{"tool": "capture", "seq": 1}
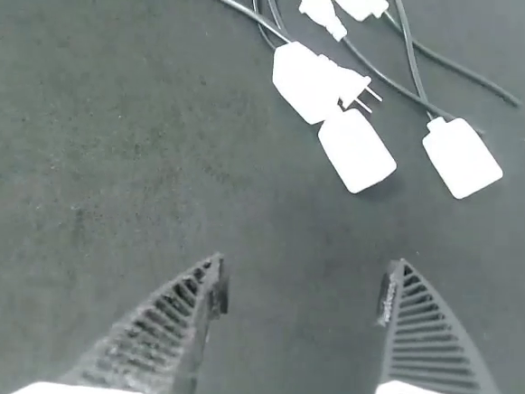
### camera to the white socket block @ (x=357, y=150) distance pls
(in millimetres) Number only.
269

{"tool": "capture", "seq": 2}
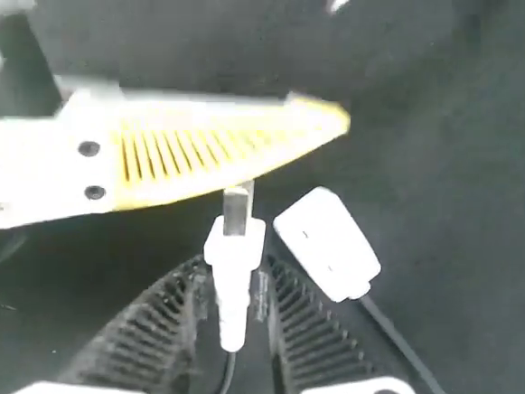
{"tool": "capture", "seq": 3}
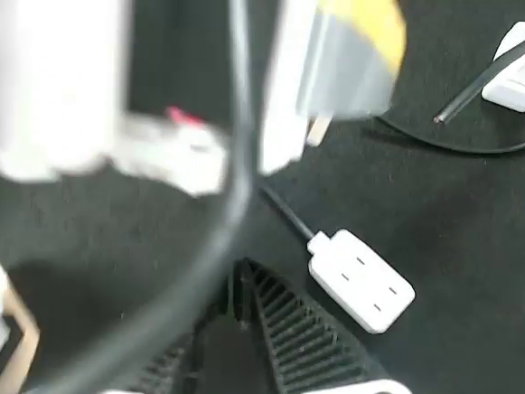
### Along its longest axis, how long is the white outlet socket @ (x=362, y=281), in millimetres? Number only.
58

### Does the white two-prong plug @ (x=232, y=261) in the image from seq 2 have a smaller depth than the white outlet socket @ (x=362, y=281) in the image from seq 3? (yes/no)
Yes

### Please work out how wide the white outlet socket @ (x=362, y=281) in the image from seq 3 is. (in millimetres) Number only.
33

